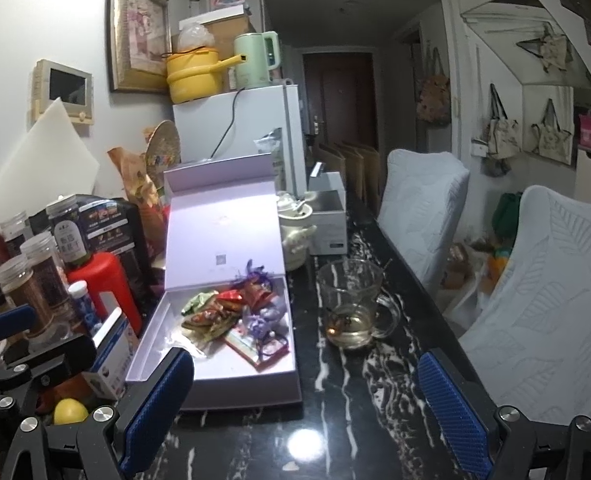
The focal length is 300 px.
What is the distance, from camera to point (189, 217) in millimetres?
577

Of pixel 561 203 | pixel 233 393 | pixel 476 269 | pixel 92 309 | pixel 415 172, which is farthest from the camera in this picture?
pixel 476 269

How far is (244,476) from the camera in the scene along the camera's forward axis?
0.791ft

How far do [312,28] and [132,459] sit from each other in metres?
3.454

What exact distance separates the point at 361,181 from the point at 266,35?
743 mm

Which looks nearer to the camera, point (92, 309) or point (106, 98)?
point (92, 309)

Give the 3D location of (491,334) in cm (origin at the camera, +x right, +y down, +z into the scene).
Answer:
(42.7, 19.9, 53.0)

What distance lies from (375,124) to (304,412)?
4061 mm

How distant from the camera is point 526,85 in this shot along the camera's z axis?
5.114 ft

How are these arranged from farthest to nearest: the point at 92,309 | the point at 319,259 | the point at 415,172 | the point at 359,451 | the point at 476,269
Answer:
the point at 476,269
the point at 415,172
the point at 319,259
the point at 92,309
the point at 359,451

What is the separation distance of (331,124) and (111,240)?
3793mm

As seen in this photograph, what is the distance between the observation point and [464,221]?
1991mm

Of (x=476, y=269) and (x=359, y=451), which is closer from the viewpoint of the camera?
(x=359, y=451)

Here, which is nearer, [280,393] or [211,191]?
[280,393]

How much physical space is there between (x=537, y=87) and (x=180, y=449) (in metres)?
2.799

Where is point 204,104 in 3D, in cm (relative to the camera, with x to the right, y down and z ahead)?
(-36.4, -54.8, 108.4)

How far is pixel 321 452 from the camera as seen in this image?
0.264 metres

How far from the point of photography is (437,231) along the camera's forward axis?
70.7cm

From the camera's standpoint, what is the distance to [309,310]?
51.5 centimetres

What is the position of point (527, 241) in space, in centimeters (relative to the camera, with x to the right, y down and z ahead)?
(48.5, -0.8, 49.2)

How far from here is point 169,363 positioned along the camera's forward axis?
0.099 metres

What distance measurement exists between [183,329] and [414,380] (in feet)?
1.195

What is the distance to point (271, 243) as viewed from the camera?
0.544m
